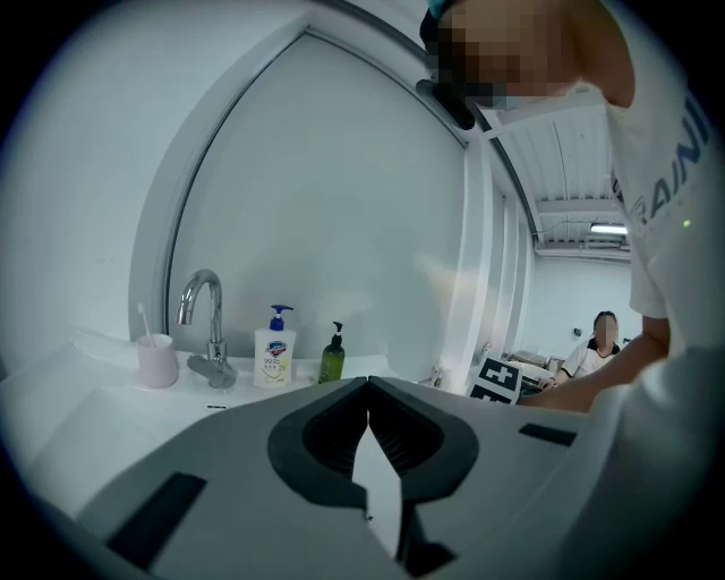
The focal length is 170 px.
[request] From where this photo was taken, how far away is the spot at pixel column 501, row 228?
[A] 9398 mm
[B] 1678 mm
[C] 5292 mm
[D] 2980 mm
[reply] [B]
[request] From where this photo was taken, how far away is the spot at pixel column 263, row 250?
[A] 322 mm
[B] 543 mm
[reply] [B]
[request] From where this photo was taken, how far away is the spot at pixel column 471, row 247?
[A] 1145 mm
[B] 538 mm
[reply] [A]
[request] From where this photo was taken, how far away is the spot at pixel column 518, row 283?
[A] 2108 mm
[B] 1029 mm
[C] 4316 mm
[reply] [A]
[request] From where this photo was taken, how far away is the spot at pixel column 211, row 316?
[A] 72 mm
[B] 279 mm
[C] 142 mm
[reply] [B]
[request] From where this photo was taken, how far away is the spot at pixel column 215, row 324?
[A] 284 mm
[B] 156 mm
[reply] [A]
